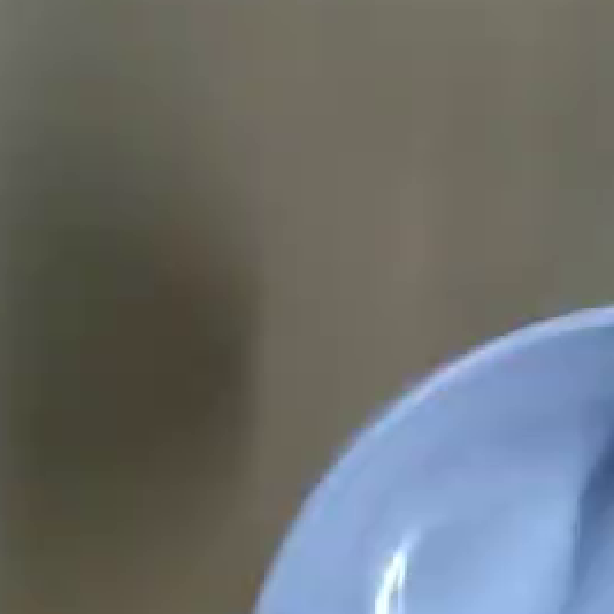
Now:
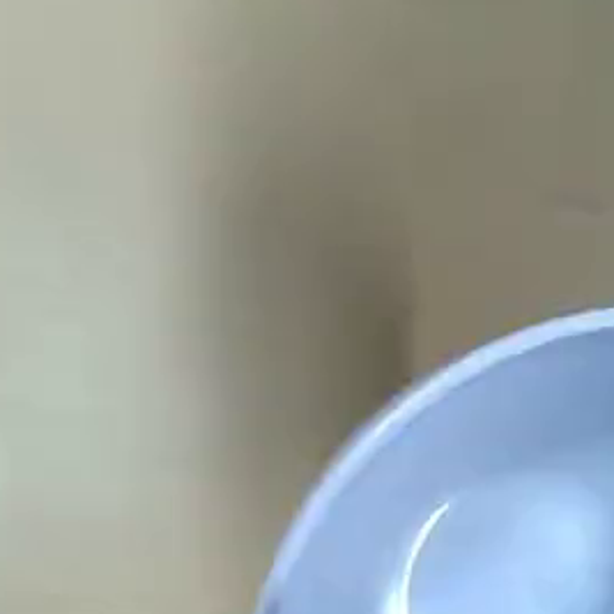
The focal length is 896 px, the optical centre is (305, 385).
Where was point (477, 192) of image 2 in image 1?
out of view
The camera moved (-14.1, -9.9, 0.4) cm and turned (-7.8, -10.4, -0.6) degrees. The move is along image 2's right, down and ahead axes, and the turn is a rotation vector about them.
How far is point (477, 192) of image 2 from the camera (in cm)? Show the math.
Match in image 1: out of view, so can't triangulate
Estimated depth ≈ 24.4 cm
